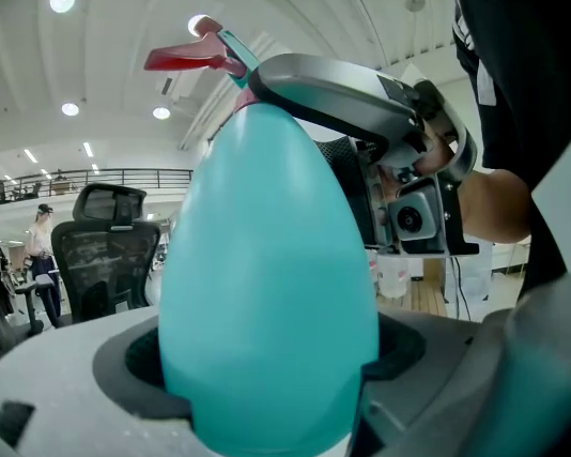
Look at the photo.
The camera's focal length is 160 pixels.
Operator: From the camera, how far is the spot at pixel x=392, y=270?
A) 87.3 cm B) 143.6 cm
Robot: B
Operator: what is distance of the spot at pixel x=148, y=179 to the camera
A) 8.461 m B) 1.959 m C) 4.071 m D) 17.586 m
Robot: C
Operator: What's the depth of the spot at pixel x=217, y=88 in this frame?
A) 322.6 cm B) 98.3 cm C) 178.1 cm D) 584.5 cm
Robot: A
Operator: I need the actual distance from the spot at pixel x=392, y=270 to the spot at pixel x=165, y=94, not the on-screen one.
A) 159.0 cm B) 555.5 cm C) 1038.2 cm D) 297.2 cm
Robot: B
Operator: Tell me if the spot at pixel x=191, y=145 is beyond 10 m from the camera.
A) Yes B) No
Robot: B
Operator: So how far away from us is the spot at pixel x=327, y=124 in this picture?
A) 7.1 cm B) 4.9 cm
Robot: A
